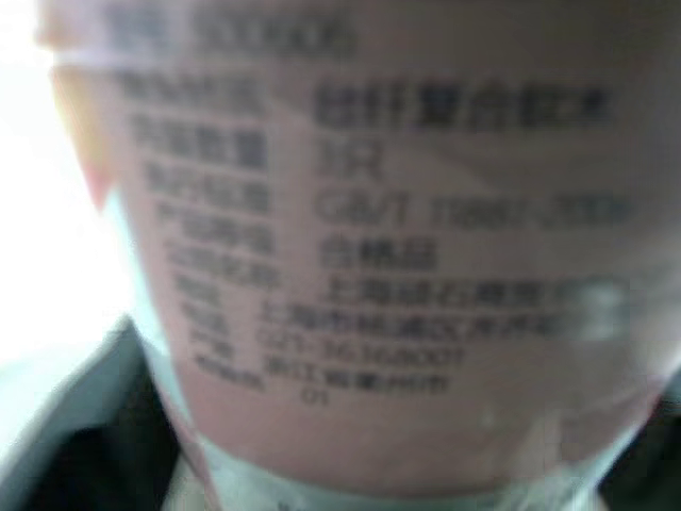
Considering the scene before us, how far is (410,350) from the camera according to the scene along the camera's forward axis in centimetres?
4.8

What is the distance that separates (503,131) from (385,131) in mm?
11

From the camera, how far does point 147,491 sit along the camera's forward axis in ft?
0.206

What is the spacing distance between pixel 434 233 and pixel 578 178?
0.015 meters

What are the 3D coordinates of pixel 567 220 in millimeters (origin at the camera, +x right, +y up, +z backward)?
(23, 4, -42)

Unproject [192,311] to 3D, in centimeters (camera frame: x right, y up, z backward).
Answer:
(-1.9, -0.7, -5.4)

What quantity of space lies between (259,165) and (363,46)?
0.015m

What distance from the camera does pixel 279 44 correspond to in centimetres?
3.8

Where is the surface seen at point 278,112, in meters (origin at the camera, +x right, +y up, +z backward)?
(-0.006, 0.014, -0.040)

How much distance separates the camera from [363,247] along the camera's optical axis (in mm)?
44

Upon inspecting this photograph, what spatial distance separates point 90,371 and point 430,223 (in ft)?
0.179

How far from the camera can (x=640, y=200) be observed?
0.138ft

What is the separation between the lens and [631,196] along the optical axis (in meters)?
0.042

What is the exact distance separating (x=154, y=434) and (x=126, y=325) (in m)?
0.020

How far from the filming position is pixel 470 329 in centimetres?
4.7

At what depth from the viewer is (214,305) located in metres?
0.052

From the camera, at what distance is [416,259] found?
0.044 m

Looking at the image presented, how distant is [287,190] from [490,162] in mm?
20
